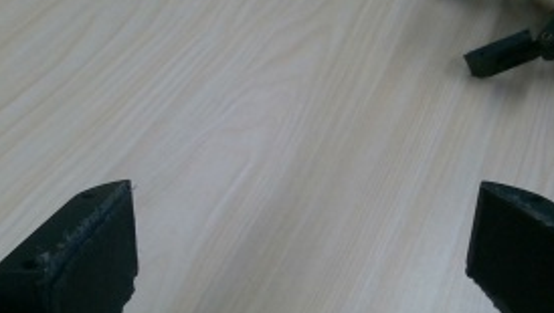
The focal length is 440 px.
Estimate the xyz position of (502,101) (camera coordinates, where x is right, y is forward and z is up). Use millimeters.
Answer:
(155, 307, 37)

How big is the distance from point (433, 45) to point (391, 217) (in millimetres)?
150

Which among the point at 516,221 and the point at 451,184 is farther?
the point at 451,184

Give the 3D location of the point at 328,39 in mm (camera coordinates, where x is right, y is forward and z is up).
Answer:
(36, 317, 83)

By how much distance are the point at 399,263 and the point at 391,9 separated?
0.204 m

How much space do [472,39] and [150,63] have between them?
23.7cm

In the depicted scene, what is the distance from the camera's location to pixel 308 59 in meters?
0.304

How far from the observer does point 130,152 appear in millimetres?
246

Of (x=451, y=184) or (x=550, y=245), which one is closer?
(x=550, y=245)

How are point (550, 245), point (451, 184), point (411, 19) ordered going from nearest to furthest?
point (550, 245) → point (451, 184) → point (411, 19)

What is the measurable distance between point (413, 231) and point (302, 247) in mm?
65

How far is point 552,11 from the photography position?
36.8cm

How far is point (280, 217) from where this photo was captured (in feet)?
0.784

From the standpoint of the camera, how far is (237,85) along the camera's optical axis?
11.11 inches

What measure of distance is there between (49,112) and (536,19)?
36.7 cm

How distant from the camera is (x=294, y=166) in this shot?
0.844 feet

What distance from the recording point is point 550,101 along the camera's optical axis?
0.313m

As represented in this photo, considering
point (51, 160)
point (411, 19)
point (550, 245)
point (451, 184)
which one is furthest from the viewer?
point (411, 19)

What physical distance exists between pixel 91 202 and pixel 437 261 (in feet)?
0.669

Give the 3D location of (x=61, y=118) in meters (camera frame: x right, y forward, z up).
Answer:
(-0.125, 0.252, 0.022)

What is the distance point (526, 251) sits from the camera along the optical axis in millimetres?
81

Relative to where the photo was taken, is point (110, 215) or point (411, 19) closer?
point (110, 215)

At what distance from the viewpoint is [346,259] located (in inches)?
9.12
